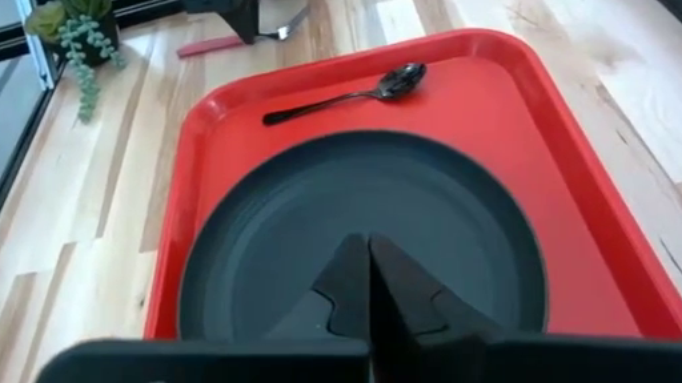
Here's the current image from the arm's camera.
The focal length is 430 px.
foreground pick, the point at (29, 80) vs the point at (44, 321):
point at (44, 321)
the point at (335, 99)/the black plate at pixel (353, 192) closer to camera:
black plate at pixel (353, 192)
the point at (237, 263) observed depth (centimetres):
34.1
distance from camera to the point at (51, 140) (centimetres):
50.7
